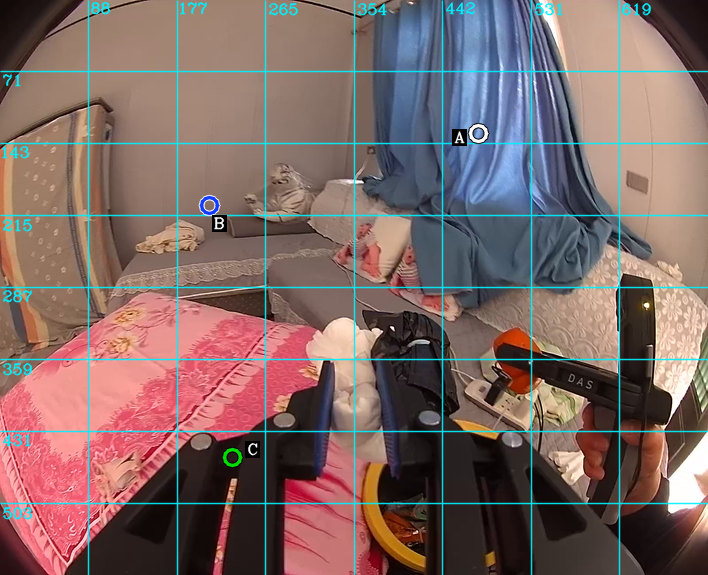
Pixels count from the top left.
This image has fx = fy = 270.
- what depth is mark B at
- Approx. 2.009 metres
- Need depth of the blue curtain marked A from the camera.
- Approx. 1.120 metres
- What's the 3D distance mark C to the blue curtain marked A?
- Approx. 1.561 metres
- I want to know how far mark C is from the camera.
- Approx. 0.068 metres
